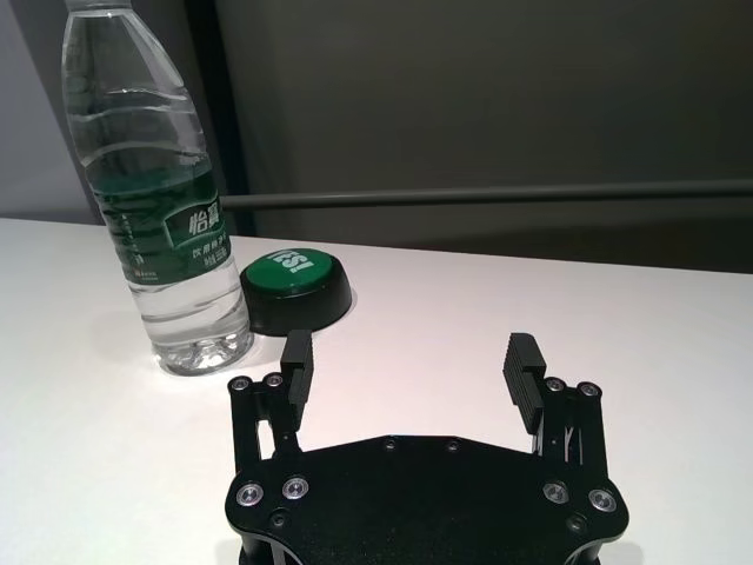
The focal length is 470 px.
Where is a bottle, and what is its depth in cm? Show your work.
Pixel: (134, 126)
Endpoints: (97, 199), (209, 162)
Size in the image = sqrt((209 - 97)^2 + (199 - 162)^2) = 118 px
Real size ≈ 5.9 cm
Depth = focal length * real size / size in the image = 470 * 5.9 / 118 = 23.5 cm
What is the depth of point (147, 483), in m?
0.230
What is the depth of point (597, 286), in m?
0.361
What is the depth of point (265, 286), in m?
0.320
